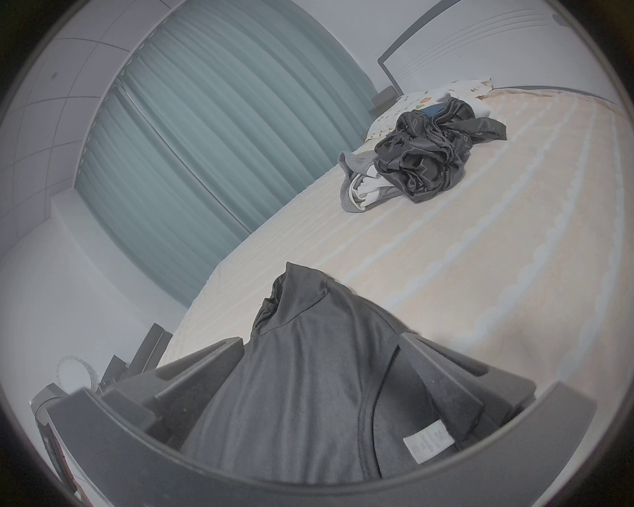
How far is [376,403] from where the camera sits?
10.6 centimetres

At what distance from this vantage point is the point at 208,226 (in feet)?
5.02

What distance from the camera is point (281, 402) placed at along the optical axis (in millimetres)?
151

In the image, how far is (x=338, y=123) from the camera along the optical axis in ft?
4.01

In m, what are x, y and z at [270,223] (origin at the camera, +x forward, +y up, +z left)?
(1.036, 0.189, 0.291)

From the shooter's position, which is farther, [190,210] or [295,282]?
[190,210]

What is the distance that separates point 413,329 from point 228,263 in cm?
111.7

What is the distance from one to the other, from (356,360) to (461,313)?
0.10 metres

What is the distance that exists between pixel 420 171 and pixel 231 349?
0.31m

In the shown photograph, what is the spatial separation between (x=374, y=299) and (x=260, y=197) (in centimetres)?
149.7

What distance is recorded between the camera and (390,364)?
12.2cm

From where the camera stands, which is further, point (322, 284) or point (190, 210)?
point (190, 210)

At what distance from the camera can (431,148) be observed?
0.646 feet

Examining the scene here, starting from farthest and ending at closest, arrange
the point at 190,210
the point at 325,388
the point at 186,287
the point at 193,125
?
the point at 186,287 > the point at 190,210 > the point at 193,125 > the point at 325,388

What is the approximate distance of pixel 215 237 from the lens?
5.241 feet

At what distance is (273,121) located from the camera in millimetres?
1153

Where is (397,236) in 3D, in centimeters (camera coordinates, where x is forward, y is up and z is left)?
(23.5, 2.6, -11.7)

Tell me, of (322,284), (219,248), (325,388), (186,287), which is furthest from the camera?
(186,287)

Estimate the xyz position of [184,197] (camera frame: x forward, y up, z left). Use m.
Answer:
(1.354, 0.547, 1.281)

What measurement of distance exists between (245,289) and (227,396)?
0.31m

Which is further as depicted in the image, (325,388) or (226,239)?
(226,239)

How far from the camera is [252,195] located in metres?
1.44

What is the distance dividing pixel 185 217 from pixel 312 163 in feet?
4.47
